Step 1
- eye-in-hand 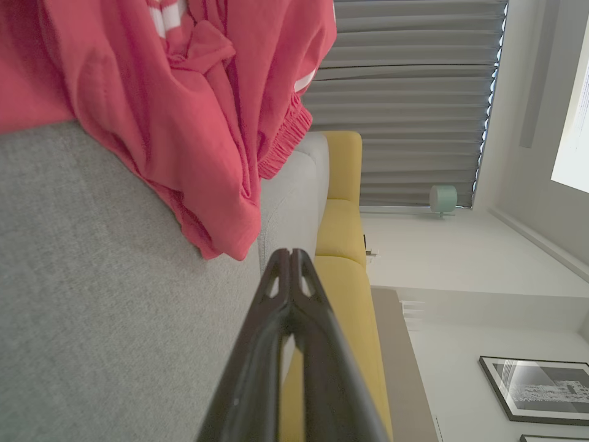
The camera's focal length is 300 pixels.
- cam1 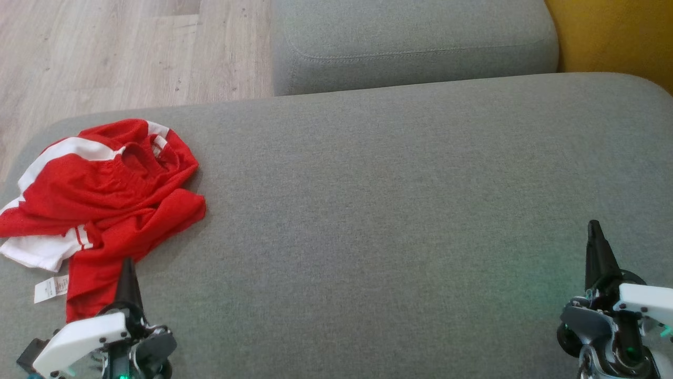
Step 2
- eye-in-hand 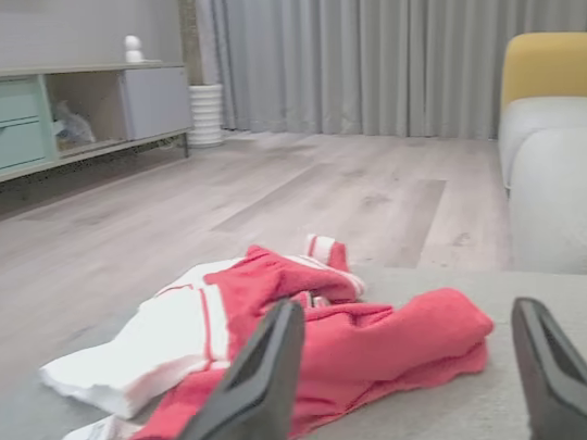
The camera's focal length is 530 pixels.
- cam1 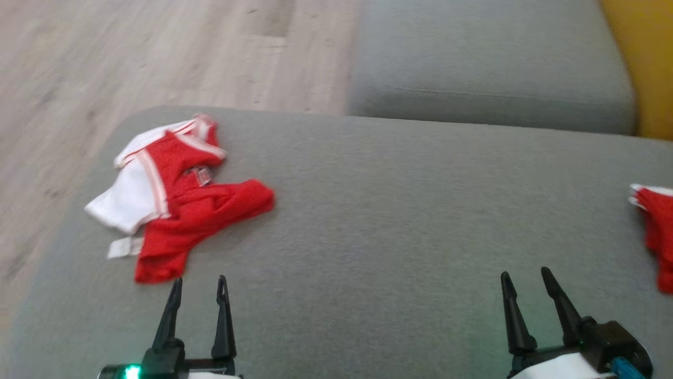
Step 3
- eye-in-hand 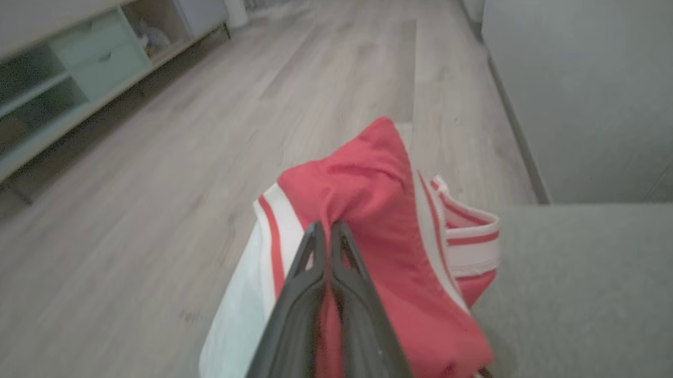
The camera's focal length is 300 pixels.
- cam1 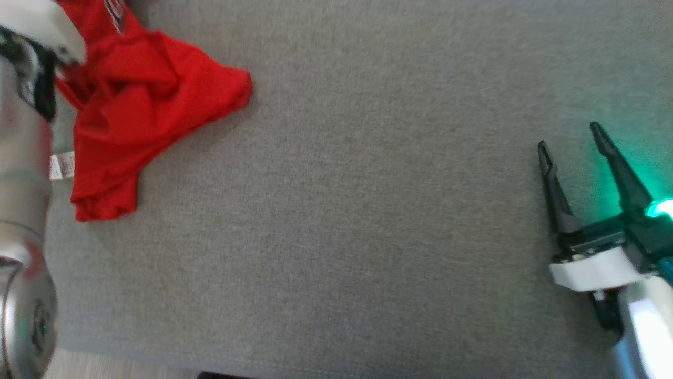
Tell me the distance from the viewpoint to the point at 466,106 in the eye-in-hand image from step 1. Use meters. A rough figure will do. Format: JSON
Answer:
{"value_m": 3.3}
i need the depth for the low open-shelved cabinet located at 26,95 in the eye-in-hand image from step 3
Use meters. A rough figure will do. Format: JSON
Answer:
{"value_m": 1.2}
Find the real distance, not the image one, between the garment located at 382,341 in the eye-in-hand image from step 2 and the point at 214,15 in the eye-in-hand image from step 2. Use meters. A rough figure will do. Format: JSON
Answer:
{"value_m": 4.0}
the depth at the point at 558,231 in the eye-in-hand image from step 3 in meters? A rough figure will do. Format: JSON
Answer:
{"value_m": 0.2}
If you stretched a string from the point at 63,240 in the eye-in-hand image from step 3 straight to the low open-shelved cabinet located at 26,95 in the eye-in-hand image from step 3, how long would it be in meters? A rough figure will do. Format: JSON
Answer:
{"value_m": 0.7}
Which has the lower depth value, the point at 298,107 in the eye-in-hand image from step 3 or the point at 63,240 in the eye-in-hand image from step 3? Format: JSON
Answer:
{"value": "point at 63,240 in the eye-in-hand image from step 3"}
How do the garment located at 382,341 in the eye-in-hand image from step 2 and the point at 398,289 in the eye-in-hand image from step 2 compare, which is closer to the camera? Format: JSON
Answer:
{"value": "garment located at 382,341 in the eye-in-hand image from step 2"}
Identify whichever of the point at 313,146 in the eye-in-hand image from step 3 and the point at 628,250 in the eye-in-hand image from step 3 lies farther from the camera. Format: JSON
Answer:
{"value": "point at 313,146 in the eye-in-hand image from step 3"}
